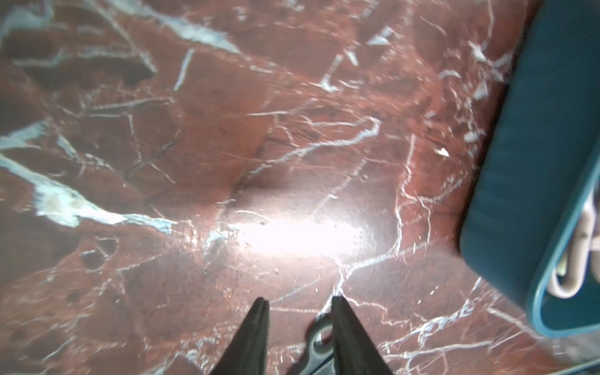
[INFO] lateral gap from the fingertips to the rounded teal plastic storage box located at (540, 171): 6 in to the right
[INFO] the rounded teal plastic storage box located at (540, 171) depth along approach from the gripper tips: 2 in
